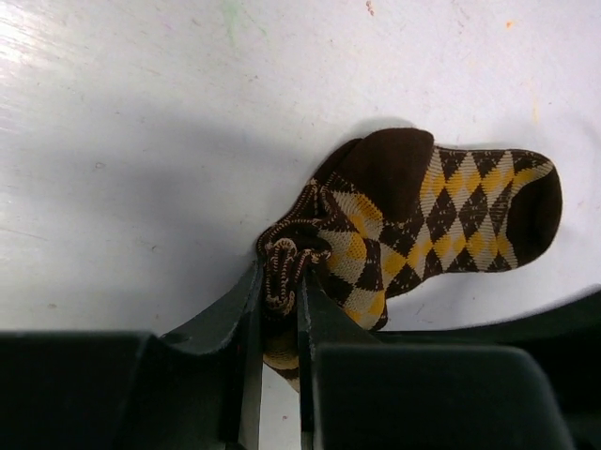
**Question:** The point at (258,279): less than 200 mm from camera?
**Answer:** Yes.

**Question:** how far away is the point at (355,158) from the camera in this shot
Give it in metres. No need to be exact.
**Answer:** About 0.16 m.

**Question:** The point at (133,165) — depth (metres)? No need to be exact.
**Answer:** About 0.12 m.

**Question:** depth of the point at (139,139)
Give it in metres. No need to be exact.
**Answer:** About 0.12 m.

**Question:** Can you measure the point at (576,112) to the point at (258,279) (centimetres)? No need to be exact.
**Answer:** About 30 cm.

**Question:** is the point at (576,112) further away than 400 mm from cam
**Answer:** No.

